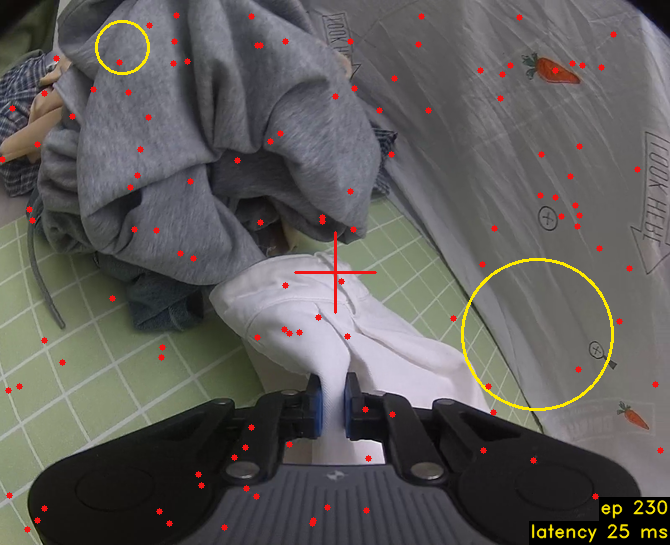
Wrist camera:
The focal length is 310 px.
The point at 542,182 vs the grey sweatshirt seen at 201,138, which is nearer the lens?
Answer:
The grey sweatshirt seen at 201,138 is closer to the camera.
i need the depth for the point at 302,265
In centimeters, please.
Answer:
Its depth is about 17.4 cm.
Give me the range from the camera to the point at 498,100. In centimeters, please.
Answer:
Approximately 27.4 cm.
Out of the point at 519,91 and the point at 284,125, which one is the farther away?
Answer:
The point at 519,91 is farther.
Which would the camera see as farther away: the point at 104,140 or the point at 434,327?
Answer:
The point at 434,327 is the more distant one.
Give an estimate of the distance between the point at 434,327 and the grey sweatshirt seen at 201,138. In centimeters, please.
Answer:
31.1 cm or so.
